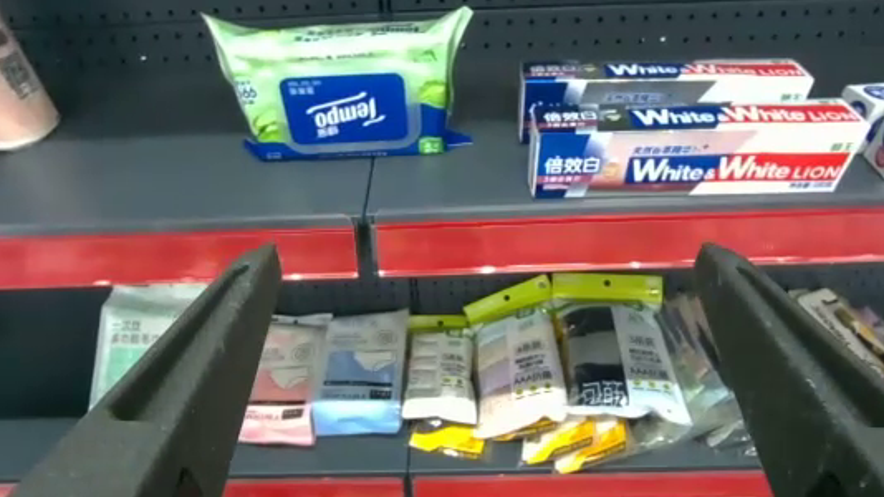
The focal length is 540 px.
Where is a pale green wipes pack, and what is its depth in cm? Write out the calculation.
Pixel: (341, 80)
Edges: (234, 87), (452, 81)
Apparent span = √((452 − 234)² + (87 − 81)²) = 218 px
Actual span ≈ 16.5 cm
Depth = focal length × actual span / apparent span = 540 × 16.5 / 218 = 40.9 cm
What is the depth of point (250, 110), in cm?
42.0
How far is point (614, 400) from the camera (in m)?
0.629
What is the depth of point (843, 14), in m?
0.565
